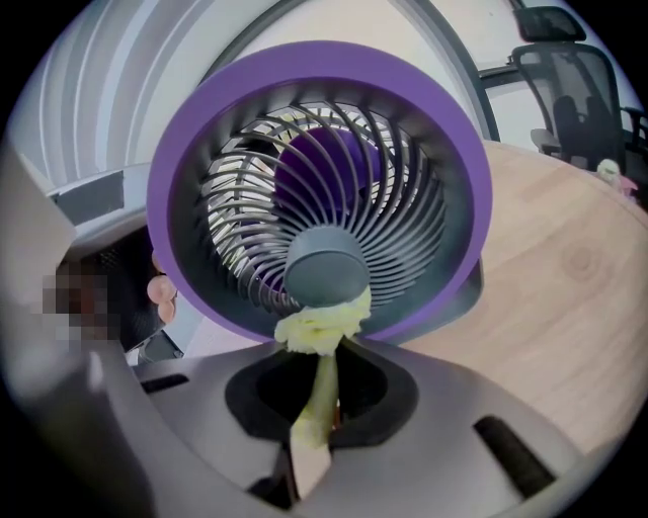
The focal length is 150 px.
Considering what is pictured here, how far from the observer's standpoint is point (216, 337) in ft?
1.300

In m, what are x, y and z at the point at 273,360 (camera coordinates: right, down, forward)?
(-0.026, 0.050, 0.064)

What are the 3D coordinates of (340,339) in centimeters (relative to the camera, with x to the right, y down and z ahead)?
(0.9, 5.5, 9.7)

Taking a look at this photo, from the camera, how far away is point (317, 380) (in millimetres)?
87

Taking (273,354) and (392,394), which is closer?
(392,394)

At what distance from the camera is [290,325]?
0.320 feet

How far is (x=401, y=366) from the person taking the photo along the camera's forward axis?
0.193 ft

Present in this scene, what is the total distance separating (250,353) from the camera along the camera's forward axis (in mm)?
66

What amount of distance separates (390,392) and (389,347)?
0.119 feet

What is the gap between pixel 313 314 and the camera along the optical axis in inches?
4.01

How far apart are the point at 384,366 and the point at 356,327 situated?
0.041 m

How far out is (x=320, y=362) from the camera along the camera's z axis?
0.091 m

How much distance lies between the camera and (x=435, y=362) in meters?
0.056

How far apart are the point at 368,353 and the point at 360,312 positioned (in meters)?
0.031

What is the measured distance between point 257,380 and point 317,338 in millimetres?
51
